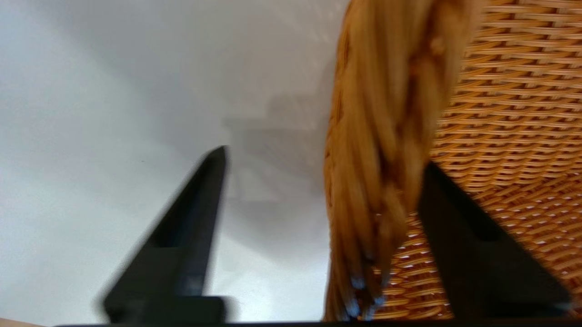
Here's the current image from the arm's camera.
1. Range to the spot at pixel 124,70? Use a full sentence.
In camera coordinates, the spot at pixel 124,70 has a depth of 11.4 cm.
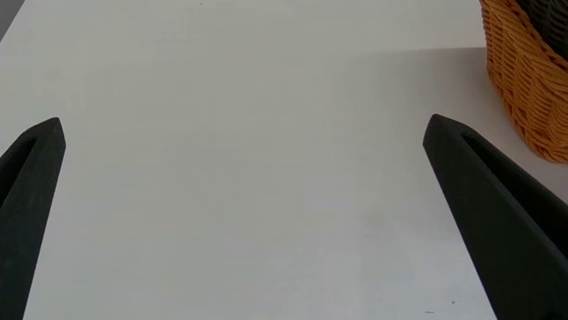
2. Range to the spot at pixel 199,251? Use a full sentence.
In camera coordinates, the spot at pixel 199,251 has a depth of 31.6 cm.
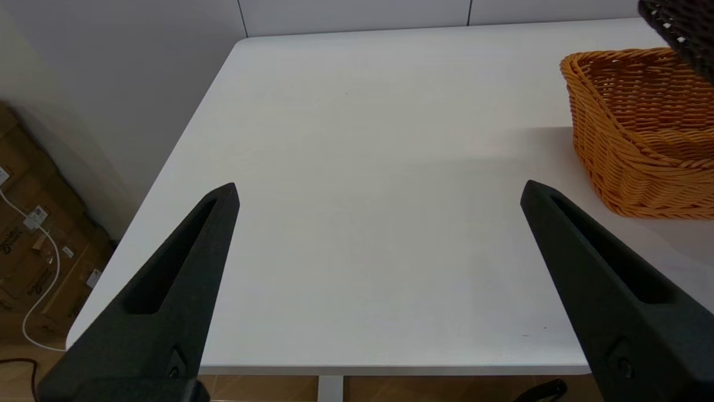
3. Range to the spot at pixel 367,240? Use a full sentence.
In camera coordinates, the spot at pixel 367,240 has a depth of 35.1 cm.
